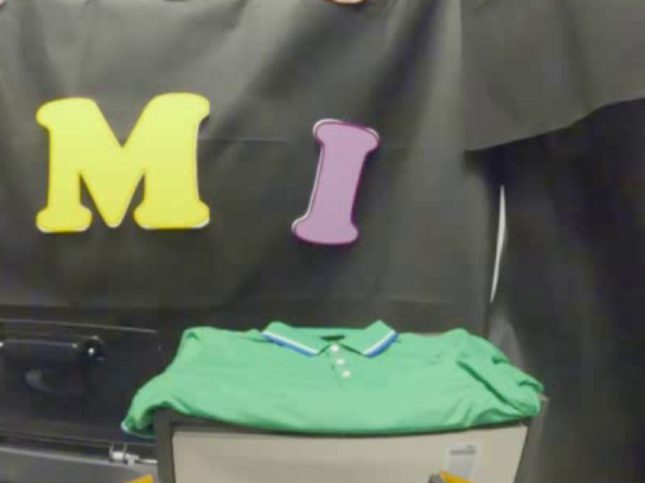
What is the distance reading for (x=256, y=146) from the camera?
1061mm

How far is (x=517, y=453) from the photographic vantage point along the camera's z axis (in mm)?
478

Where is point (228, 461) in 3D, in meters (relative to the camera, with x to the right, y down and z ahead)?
(-0.088, 0.237, 0.441)

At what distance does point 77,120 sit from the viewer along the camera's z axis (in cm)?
96.1

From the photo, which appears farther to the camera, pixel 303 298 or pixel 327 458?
pixel 303 298

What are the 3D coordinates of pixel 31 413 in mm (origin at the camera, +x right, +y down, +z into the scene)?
(-461, 304, 677)

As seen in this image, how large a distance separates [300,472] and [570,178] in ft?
2.396

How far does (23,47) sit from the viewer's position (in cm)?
92.3

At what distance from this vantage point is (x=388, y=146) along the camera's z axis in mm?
1119

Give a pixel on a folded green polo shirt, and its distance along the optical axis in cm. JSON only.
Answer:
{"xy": [338, 381], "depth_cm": 51.6}

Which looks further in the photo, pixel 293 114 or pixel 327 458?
pixel 293 114

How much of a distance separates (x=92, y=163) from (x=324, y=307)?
61.0cm

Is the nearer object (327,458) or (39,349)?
(327,458)

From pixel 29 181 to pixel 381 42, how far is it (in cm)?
85.3

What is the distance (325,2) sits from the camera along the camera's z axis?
1091mm

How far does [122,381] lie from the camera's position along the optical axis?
69.6 cm

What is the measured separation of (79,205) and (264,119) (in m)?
0.438

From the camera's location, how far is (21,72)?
0.928 m
